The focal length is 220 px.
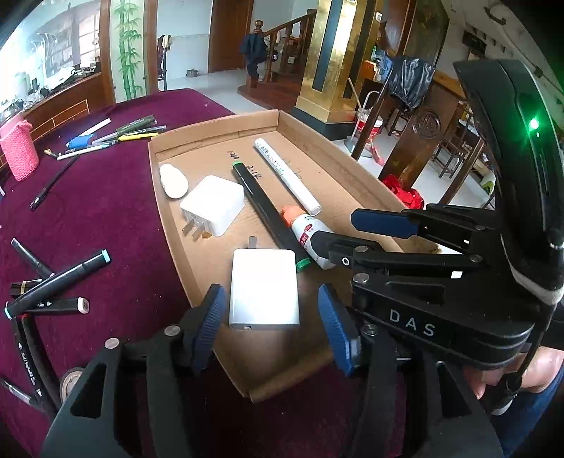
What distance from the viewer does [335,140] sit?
2.028 meters

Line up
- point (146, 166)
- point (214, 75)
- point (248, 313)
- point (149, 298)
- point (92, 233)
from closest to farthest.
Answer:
point (248, 313), point (149, 298), point (92, 233), point (146, 166), point (214, 75)

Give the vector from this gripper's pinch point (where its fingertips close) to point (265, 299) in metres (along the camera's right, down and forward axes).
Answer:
(-0.003, 0.010, 0.006)

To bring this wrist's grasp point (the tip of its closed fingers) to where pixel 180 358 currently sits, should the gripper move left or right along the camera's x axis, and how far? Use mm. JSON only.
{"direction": "left", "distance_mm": 33}

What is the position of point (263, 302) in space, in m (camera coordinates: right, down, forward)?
(-0.005, 0.046, 0.136)

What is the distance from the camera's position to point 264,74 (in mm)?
2713

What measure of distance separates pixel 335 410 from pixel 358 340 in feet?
0.345

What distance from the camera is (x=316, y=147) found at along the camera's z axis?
10.72 inches

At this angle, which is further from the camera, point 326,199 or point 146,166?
point 146,166

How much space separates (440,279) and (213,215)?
167 mm

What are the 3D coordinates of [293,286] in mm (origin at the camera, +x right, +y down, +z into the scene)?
(15, 37, 143)

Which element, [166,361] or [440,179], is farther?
[440,179]

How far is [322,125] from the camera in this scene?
6.087 feet

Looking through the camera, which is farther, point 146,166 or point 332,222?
point 146,166

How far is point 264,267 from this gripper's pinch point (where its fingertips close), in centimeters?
2.3

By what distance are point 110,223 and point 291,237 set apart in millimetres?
197

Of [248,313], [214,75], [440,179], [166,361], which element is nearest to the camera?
[166,361]

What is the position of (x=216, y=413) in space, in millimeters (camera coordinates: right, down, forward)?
(-37, 125, 107)

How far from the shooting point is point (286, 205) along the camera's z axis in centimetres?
22.5

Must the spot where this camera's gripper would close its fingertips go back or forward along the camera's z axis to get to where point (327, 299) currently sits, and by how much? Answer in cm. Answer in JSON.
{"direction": "back", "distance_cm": 3.2}

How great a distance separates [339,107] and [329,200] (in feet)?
6.485

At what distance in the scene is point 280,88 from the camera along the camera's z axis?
8.208ft

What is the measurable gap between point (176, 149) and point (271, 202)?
167 mm

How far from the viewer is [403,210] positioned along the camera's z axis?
139 millimetres

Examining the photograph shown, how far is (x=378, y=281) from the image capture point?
7.8 cm

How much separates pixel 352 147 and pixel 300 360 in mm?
2155

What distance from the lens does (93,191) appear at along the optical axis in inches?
8.69
